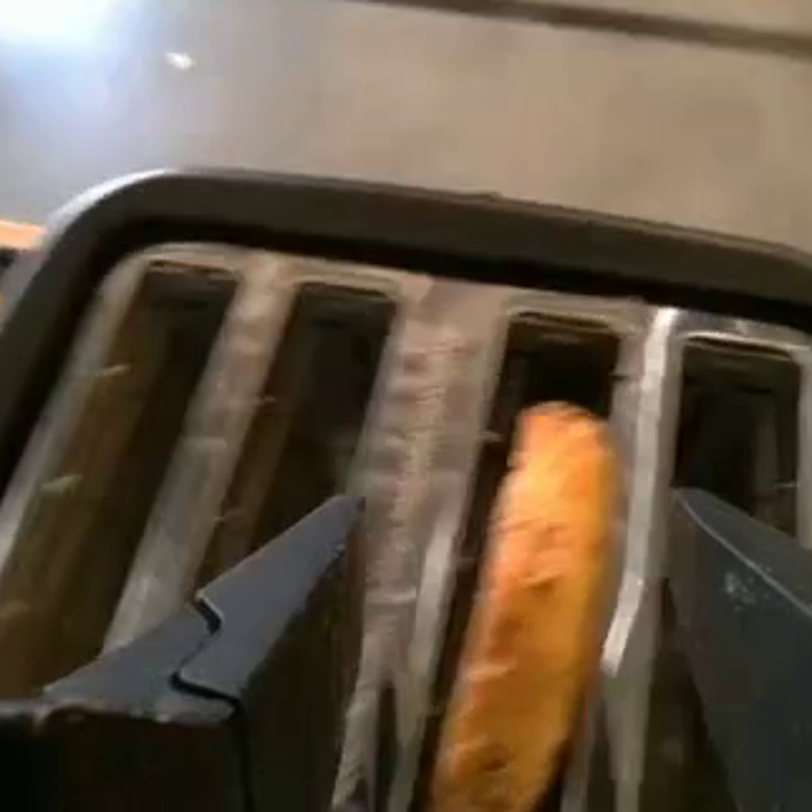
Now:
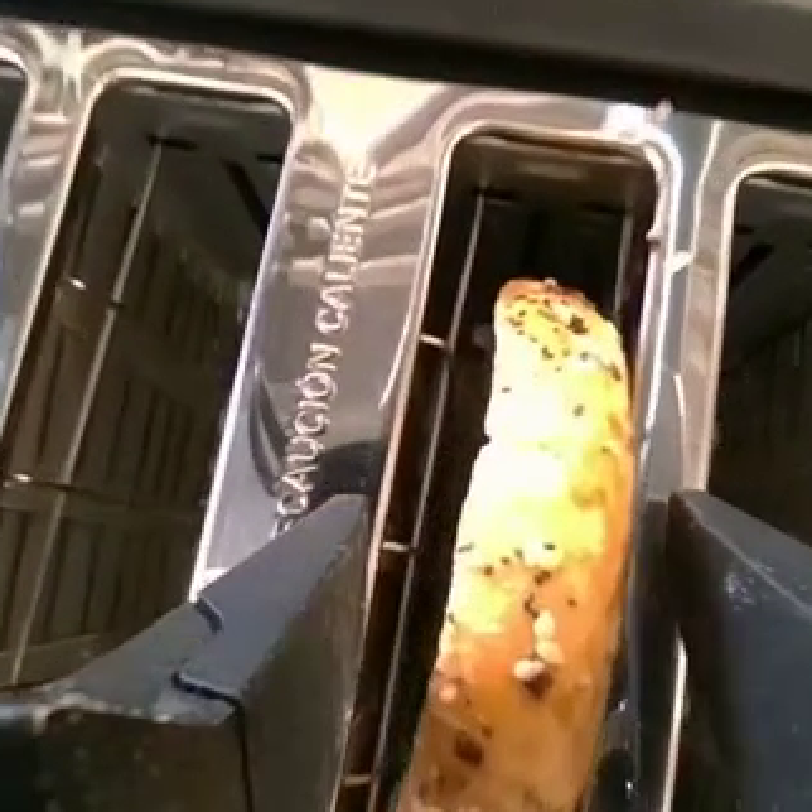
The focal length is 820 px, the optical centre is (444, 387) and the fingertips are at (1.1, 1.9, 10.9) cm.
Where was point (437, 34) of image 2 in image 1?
[492, 257]
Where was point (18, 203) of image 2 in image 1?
[231, 358]
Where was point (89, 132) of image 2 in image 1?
[279, 313]
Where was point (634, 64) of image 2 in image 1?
[614, 273]
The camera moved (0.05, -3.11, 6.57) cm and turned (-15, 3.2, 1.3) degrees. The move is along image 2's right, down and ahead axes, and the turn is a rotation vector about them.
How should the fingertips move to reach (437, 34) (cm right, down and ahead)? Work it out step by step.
In image 1: (492, 257)
Lens distortion: small
Corrected for the turn = (492, 257) rotated by (15, -3.2, -1.3) degrees = (442, 22)
Shift in y = 22 - 34 = -12 px
Pixels from centre = 22 - 387 = -365 px
Depth = (focal length · move down - pixels from centre · move ahead) / shift = (820 · (-3.11) - (-365) · 6.57) / (-12) = (-2550.2 - (-2398.05)) / (-12) = -152.15 / (-12) = 12.7 cm
Right of the camera = (x - centre x) · depth / focal length = (437 - 444) · 12.7 / 820 = -0.1 cm
Down from the camera = (y - centre y) · depth / focal length = (34 - 387) · 12.7 / 820 = -5.5 cm
From the fingertips = (right, down, depth) - fingertips = (-0.1, -5.5, 12.7) - (1.1, 1.9, 10.9) = (-1.2, -7.4, 1.8) cm
Between the fingers? no
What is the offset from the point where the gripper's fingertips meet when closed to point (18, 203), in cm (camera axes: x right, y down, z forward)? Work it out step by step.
In image 1: (231, 358)
Lens distortion: small
Corrected for the turn = (231, 358) rotated by (15, -3.2, -1.3) degrees = (167, 139)
Shift in x = 167 - 18 = 149 px
Pixels from centre = 167 - 444 = -277 px
Depth = (focal length · move right - pixels from centre · move ahead) / shift = (820 · 0.05 - (-277) · 6.57) / 149 = (41 - (-1819.89)) / 149 = 1860.89 / 149 = 12.5 cm
Right of the camera = (x - centre x) · depth / focal length = (18 - 444) · 12.5 / 820 = -6.5 cm
Down from the camera = (y - centre y) · depth / focal length = (203 - 387) · 12.5 / 820 = -2.8 cm
From the fingertips = (right, down, depth) - fingertips = (-6.5, -2.8, 12.5) - (1.1, 1.9, 10.9) = (-7.6, -4.7, 1.6) cm
Between the fingers? no
